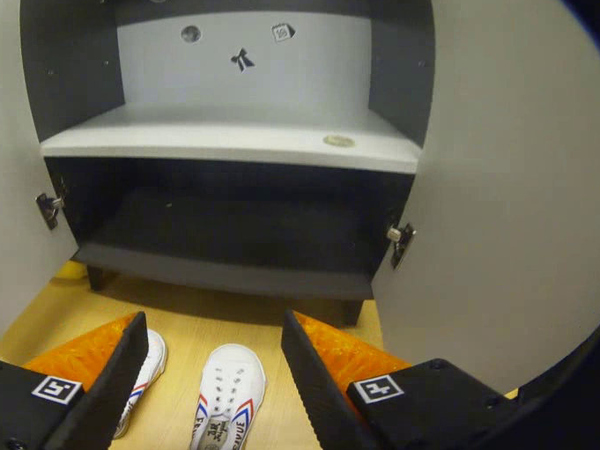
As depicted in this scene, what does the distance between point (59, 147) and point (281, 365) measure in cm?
44.1

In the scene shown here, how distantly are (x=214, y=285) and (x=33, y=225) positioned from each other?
0.869 feet

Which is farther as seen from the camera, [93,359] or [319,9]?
[319,9]

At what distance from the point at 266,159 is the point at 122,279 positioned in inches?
14.49

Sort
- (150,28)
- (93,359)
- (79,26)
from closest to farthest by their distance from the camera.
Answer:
(93,359)
(79,26)
(150,28)

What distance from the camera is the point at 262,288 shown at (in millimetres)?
328

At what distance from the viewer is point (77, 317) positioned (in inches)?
12.54

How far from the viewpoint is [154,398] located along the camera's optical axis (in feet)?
0.849

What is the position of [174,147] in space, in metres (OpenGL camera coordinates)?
(-0.118, 0.085, -0.240)

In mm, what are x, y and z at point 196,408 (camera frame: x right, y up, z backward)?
(-103, -266, -265)

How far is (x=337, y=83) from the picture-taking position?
471 millimetres

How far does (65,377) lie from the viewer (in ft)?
0.198

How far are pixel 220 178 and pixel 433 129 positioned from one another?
1.323 feet

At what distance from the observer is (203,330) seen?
37.2 cm

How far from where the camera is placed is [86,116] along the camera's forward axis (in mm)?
332

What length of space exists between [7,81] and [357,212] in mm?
568

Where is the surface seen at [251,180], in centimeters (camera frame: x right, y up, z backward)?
(-9.1, 9.7, -52.2)

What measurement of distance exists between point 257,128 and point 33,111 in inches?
12.03

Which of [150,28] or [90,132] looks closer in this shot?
[90,132]

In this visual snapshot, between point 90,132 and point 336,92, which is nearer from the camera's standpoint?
point 90,132

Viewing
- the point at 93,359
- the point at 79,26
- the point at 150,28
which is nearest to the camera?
the point at 93,359

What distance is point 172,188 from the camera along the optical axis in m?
0.496

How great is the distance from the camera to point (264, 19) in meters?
0.379
